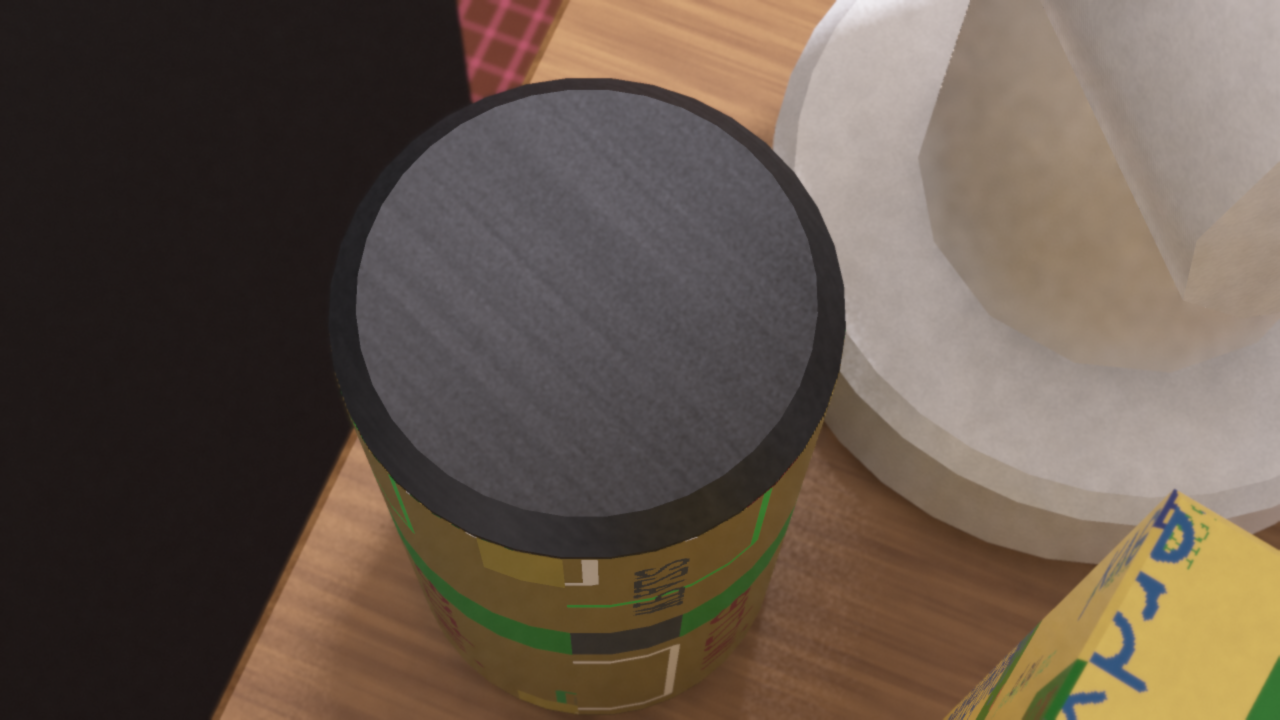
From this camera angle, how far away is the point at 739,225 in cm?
23.6

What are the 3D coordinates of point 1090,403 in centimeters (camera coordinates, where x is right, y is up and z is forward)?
(7.8, -0.8, 32.0)

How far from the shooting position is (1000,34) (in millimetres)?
271

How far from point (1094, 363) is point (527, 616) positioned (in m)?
0.119

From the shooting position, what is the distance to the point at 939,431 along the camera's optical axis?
1.046ft

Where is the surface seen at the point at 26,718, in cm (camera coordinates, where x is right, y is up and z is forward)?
(-27.4, -16.0, 82.7)

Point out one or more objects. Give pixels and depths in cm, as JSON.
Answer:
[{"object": "can", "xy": [589, 380], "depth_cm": 22.8}]

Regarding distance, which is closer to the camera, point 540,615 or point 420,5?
point 540,615

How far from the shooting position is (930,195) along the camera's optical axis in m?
0.329

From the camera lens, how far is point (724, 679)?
1.109ft

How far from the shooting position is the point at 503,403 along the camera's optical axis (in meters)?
0.227

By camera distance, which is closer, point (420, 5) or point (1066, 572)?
point (1066, 572)

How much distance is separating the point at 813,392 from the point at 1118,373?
4.38 inches

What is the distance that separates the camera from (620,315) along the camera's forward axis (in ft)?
0.759

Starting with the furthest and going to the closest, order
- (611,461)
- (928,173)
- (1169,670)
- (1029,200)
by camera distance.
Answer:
1. (928,173)
2. (1029,200)
3. (611,461)
4. (1169,670)

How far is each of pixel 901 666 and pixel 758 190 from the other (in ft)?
0.434

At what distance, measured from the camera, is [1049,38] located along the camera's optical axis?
0.255 metres
